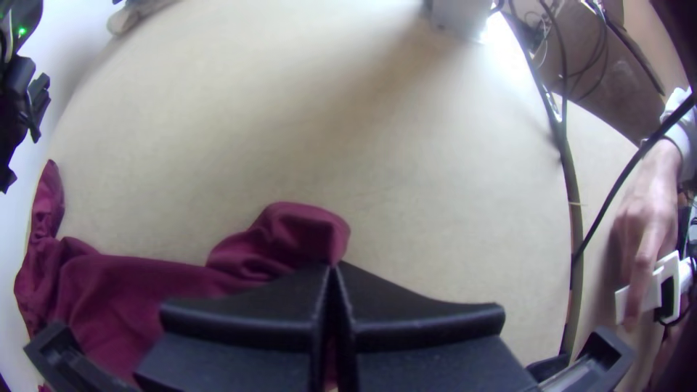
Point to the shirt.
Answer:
(290,236)

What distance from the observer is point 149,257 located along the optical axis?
14.7cm

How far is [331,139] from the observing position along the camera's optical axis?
0.159 m

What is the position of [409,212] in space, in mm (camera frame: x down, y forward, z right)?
(7, 140, 45)

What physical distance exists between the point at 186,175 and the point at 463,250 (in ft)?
0.631

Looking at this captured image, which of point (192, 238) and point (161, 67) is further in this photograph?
point (161, 67)

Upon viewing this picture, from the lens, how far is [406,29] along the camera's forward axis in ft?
0.622

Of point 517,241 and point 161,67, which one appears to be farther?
point 161,67

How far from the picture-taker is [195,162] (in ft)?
0.541

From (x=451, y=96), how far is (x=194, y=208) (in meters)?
0.203

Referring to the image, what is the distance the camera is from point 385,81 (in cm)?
17.0

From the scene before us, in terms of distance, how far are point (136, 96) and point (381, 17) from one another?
11.00 inches

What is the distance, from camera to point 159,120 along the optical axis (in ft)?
0.606

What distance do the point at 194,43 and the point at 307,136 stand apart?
8.08 inches

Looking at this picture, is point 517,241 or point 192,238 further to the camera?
point 192,238

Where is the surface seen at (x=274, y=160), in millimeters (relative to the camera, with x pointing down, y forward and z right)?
(-26, 158, -37)

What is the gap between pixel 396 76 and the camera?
0.171m

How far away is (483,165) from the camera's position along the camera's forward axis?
0.144 m
